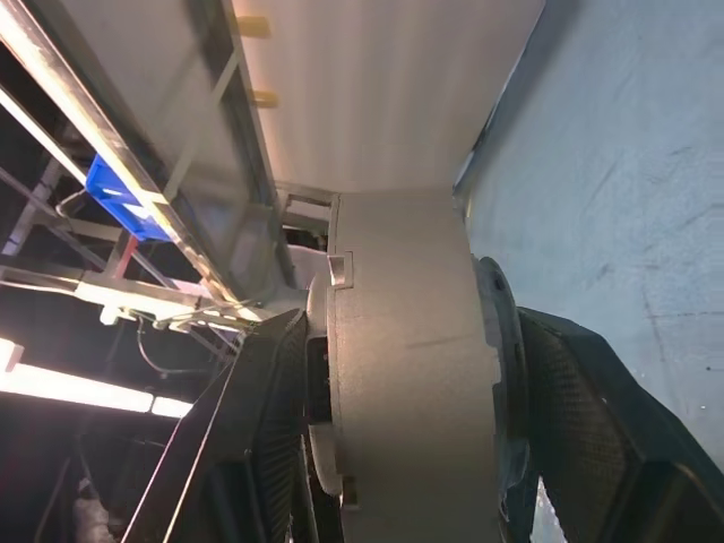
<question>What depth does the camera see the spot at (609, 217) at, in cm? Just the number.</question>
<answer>29</answer>
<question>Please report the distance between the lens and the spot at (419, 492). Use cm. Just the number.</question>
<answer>7</answer>
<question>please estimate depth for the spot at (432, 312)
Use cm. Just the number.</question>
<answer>8</answer>
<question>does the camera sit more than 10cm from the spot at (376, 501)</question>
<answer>no</answer>
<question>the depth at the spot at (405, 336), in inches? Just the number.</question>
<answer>3</answer>
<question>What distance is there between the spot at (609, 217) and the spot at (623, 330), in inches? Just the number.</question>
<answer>3</answer>
